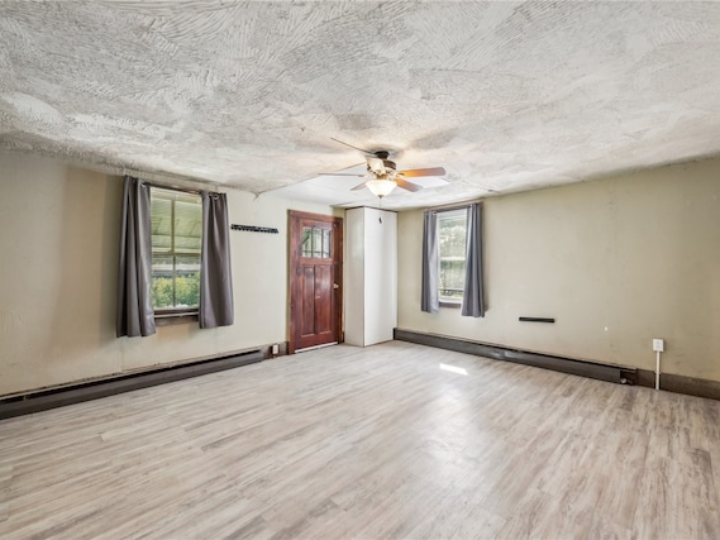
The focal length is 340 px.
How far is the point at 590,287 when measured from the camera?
416 centimetres

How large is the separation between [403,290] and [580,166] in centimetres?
349

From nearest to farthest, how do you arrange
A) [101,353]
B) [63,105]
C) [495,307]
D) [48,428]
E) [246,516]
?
[246,516] < [63,105] < [48,428] < [101,353] < [495,307]

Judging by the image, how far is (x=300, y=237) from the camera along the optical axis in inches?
214

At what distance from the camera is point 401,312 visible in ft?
20.6

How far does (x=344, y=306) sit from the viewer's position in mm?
6003

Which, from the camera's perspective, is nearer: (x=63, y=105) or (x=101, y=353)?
(x=63, y=105)

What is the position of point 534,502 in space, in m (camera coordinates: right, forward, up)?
(0.99, 1.88, -1.32)

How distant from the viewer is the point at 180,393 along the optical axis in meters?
3.63

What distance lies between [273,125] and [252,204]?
7.97 ft

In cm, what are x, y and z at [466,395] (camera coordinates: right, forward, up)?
(112, 352, -132)

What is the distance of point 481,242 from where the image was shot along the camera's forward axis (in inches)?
201

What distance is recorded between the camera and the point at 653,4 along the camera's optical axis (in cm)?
137

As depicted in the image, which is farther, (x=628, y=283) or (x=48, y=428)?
(x=628, y=283)

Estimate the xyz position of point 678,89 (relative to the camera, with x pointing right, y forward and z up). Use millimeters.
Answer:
(1946, 2007, 1103)

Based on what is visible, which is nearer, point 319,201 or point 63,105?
point 63,105

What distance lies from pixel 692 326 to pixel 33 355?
658 cm

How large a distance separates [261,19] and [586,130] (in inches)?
99.1

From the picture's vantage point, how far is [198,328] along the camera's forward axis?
14.1ft

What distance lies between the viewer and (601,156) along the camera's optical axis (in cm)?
324

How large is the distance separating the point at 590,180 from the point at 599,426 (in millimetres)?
2902

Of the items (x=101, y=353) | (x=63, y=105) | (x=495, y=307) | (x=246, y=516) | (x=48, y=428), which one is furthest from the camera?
(x=495, y=307)

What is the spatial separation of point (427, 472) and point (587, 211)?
3759mm
